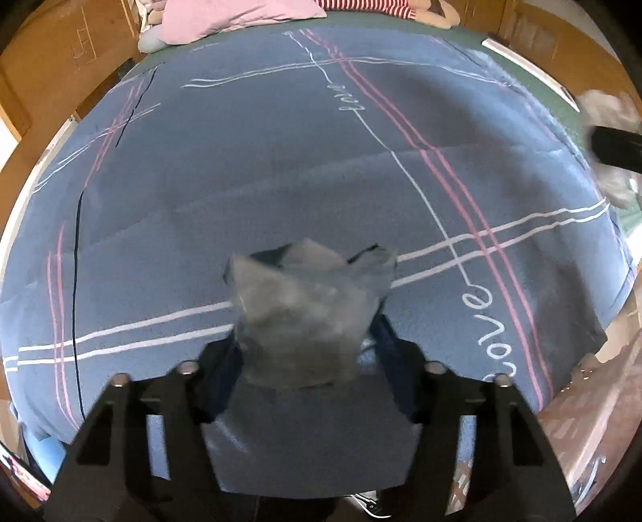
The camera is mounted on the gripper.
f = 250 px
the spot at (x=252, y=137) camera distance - 19 cm
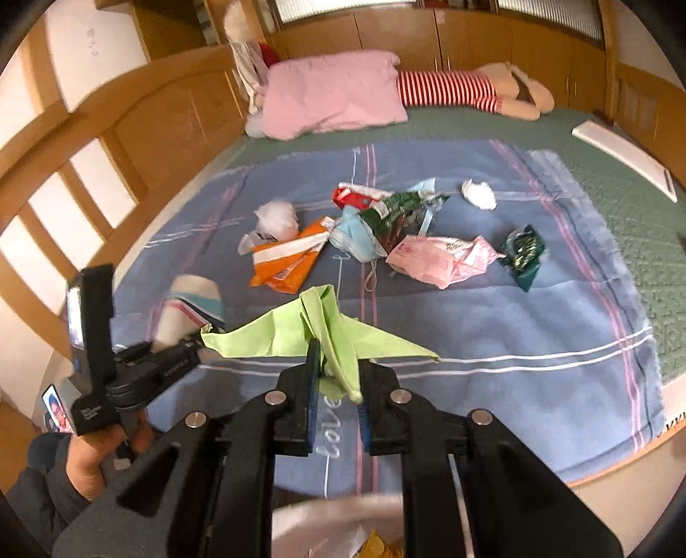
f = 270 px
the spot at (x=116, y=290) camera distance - 46 cm
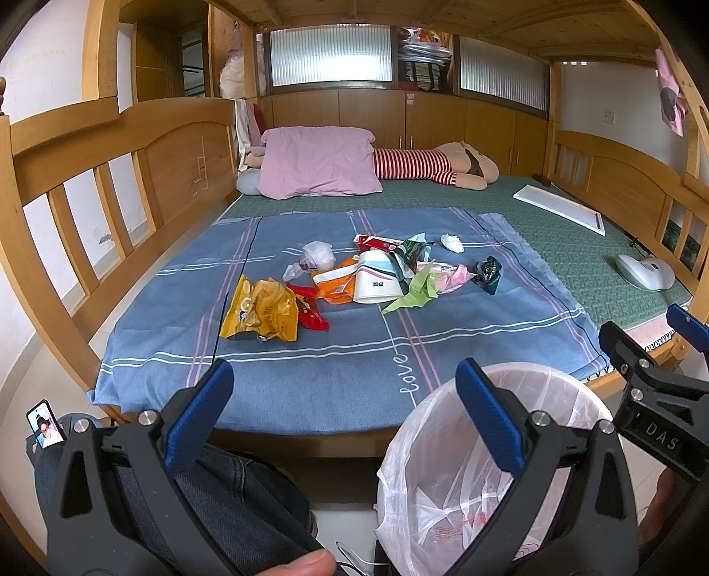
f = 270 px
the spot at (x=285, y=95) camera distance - 126 cm
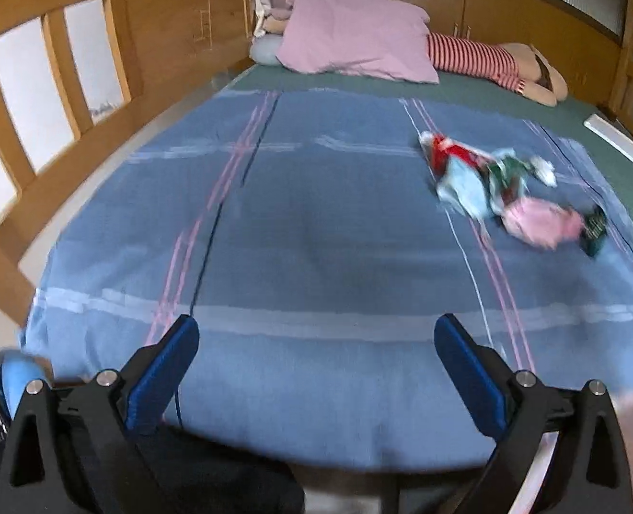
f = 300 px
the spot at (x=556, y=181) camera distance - 41 cm
